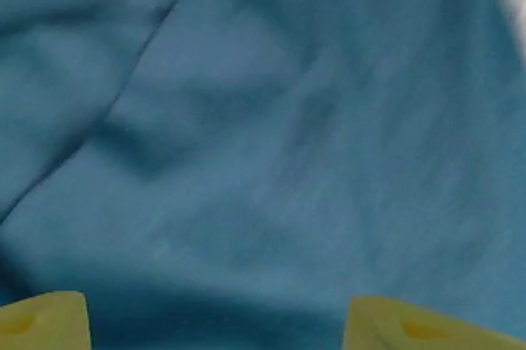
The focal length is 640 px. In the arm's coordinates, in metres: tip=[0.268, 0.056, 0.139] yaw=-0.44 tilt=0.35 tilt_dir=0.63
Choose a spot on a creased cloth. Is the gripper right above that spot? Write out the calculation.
Creased cloth: at (306, 112)
Spot straight below the gripper: (152, 131)
Gap right in the image ~ 0.055 m
Gap up in the image ~ 0.005 m
Image right, in the arm's axes = (cos(yaw), sin(yaw)) = (cos(-0.44), sin(-0.44)) = (0.905, -0.426)
Image up, in the arm's axes = (-sin(yaw), cos(yaw)) = (0.426, 0.905)
Move = gap right * image right + gap up * image up = 0.055 * (0.905, -0.426) + 0.005 * (0.426, 0.905) = (0.052, -0.019) m
Target = tip + move = (0.268, 0.056) + (0.052, -0.019) = (0.320, 0.037) m
Length of the move = sqrt(0.052**2 + (-0.019)**2) = 0.055 m
Lined up (within 0.02 m)? 0.055 >= 0.02, so no
